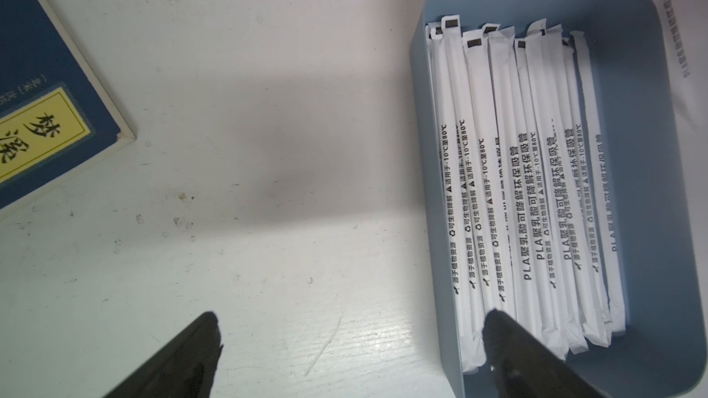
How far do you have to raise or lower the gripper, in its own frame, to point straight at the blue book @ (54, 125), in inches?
Move the gripper 1.7 in up.
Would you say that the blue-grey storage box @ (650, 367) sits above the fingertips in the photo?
No.
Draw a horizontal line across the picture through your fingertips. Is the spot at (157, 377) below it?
Yes.
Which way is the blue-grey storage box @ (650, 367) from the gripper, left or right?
Right, I think.
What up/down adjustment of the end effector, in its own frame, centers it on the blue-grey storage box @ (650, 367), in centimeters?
Move 12.0 cm down.
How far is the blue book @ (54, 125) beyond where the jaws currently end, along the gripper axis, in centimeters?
Approximately 8.8 cm.
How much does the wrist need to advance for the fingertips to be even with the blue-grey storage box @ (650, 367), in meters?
0.053 m from the fingertips.
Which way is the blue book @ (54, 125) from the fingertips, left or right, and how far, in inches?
7.0 in to the left.
